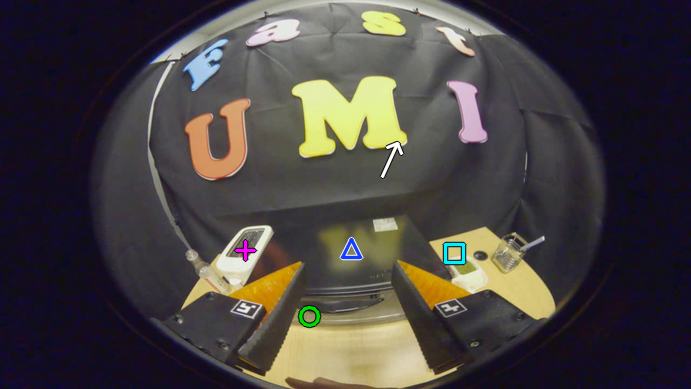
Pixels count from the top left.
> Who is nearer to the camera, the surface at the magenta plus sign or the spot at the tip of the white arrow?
the surface at the magenta plus sign
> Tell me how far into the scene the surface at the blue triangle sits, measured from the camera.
29.8 cm
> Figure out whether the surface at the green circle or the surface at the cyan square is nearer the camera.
the surface at the green circle
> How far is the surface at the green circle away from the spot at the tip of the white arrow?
60.0 cm
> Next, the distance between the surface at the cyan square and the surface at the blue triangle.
39.5 cm
